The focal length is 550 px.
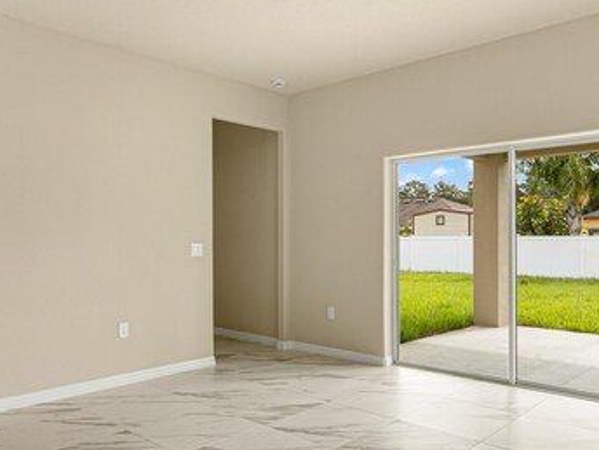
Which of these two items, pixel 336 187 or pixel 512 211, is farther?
pixel 336 187

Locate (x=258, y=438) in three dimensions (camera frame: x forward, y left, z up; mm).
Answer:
(3545, 248, -1359)

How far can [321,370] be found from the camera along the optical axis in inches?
210

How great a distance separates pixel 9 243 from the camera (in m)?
4.41

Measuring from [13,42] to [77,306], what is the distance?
208 cm

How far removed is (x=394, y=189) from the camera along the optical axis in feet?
18.2

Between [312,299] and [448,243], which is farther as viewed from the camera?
[312,299]

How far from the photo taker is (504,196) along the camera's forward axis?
4.66 m

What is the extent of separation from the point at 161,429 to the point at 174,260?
196cm

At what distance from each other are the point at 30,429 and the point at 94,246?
154 centimetres

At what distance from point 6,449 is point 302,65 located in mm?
3839

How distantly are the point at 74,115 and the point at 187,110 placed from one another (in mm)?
1081

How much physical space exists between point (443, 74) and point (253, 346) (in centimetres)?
377

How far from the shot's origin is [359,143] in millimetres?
5682

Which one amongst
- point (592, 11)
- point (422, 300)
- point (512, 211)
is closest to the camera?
point (592, 11)

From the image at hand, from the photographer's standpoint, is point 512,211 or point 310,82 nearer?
point 512,211

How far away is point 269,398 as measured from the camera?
4.45 metres

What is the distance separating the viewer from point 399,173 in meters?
5.52

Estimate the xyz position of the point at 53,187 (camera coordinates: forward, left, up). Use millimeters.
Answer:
(4661, 1920, 291)

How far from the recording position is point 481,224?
482 cm

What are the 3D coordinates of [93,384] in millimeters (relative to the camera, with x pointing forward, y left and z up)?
(4818, 1690, -1331)

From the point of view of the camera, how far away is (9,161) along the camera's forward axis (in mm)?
4435

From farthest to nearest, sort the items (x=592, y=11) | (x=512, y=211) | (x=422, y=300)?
(x=422, y=300), (x=512, y=211), (x=592, y=11)
